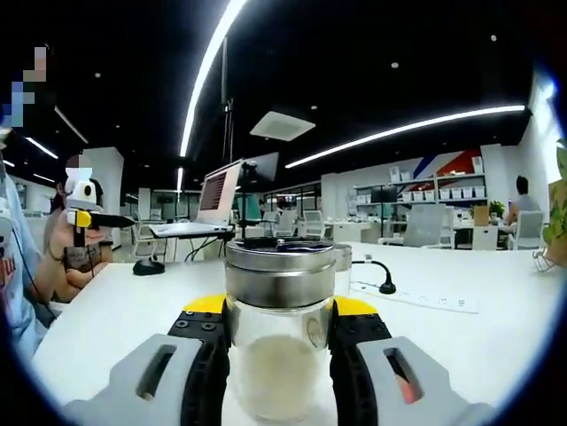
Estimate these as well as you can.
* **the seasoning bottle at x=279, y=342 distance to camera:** 2.7 inches
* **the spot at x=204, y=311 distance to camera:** 3.1 inches
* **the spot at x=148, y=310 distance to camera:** 9.0 inches
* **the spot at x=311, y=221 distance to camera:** 157.2 inches
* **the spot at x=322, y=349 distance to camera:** 3.1 inches
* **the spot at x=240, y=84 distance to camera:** 81.5 inches
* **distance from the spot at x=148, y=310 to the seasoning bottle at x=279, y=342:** 11.8 inches
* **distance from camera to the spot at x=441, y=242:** 44.9 inches
